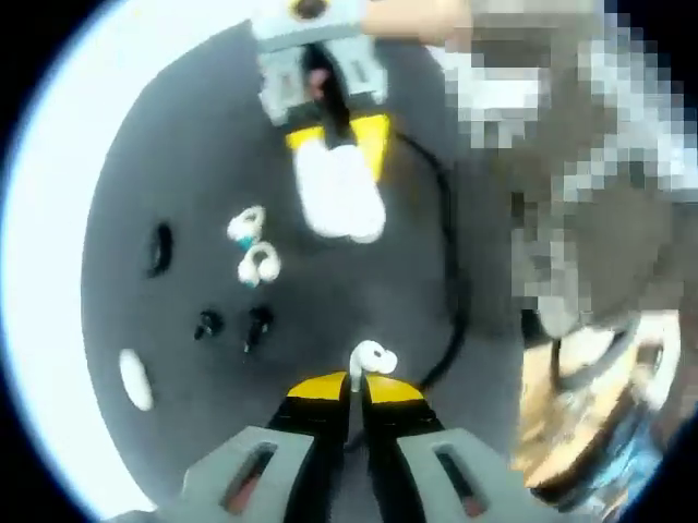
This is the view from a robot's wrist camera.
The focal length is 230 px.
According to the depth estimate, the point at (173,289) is 158 millimeters from the camera.
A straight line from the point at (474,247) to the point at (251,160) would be 184 millimeters long.
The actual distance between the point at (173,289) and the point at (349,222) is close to 169 millimeters.
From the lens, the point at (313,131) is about 125 millimeters away.
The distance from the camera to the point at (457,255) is 138 millimeters.
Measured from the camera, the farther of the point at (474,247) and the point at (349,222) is the point at (474,247).
